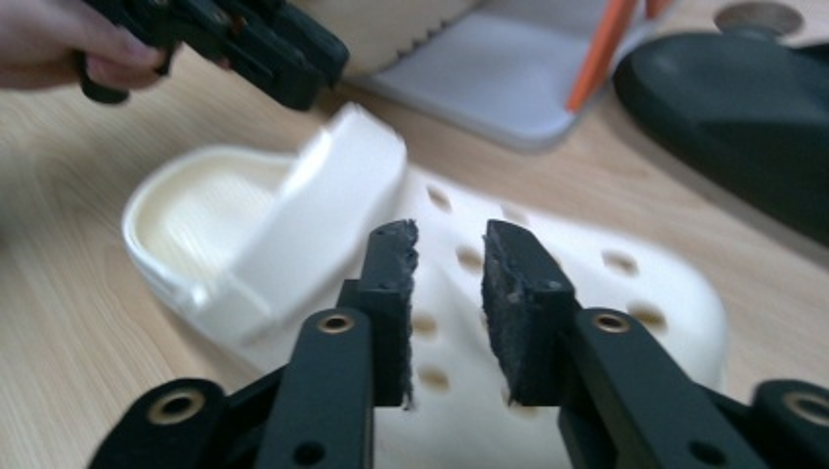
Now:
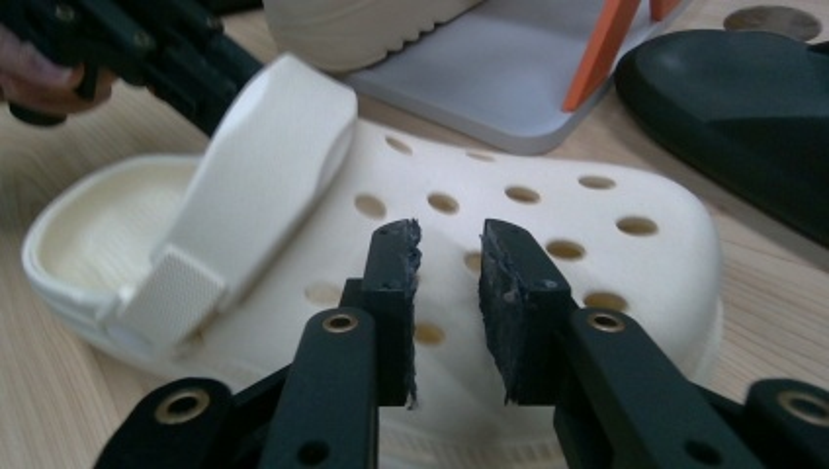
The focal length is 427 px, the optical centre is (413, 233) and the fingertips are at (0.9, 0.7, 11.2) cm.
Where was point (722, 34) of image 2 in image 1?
[713, 37]
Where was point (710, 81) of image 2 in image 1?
[701, 83]
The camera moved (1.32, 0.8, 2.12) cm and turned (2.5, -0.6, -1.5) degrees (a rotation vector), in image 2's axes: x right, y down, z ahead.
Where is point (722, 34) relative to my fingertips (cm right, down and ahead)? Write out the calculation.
Match in image 1: (713, 37)
Lens distortion: small
Corrected for the turn = (713, 37) rotated by (-2.5, 0.6, 1.5) degrees = (719, 66)
Disparity in y = 66 - 34 = 32 px
Pixels from centre = 66 - 233 = -167 px
Depth = (focal length × move down - pixels from centre × move ahead) / disparity = (427 × 0.8 - (-167) × 2.12) / 32 = (341.6 - (-354.04)) / 32 = 695.64 / 32 = 21.7 cm
Right of the camera ≈ 15.9 cm
Down from the camera ≈ -10.3 cm
From the fingertips = (right, down, depth) - fingertips = (15.9, -10.3, 21.7) - (0.9, 0.7, 11.2) = (15.0, -11.0, 10.5) cm
Between the fingers? no
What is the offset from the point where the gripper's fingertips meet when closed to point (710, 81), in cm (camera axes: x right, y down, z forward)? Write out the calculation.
Match in image 1: (701, 83)
Lens distortion: small
Corrected for the turn = (701, 83) rotated by (-2.5, 0.6, 1.5) degrees = (707, 110)
Disparity in y = 110 - 81 = 29 px
Pixels from centre = 110 - 233 = -123 px
Depth = (focal length × move down - pixels from centre × move ahead) / disparity = (427 × 0.8 - (-123) × 2.12) / 29 = (341.6 - (-260.76)) / 29 = 602.36 / 29 = 20.8 cm
Right of the camera ≈ 14.7 cm
Down from the camera ≈ -7.6 cm
From the fingertips = (right, down, depth) - fingertips = (14.7, -7.6, 20.8) - (0.9, 0.7, 11.2) = (13.8, -8.3, 9.6) cm
Between the fingers? no
